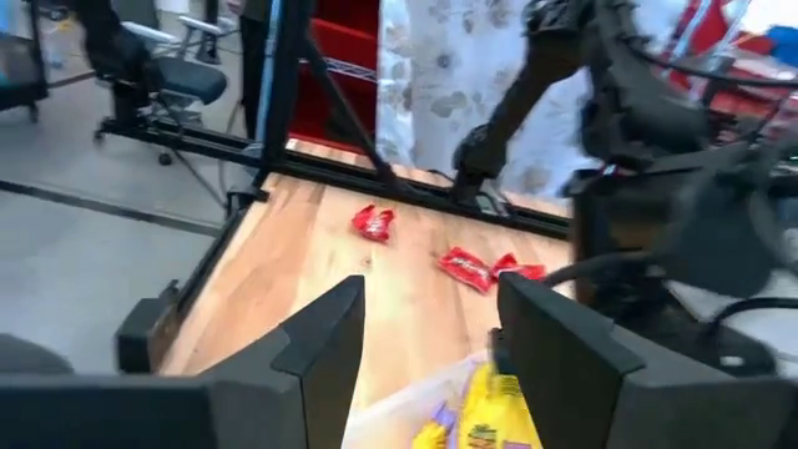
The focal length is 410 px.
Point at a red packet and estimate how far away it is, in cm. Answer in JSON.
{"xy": [369, 222], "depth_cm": 63.8}
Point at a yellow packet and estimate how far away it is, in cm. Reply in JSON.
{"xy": [494, 419], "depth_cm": 33.0}
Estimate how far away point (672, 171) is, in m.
0.225
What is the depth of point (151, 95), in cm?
67.2
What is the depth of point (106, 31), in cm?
57.6
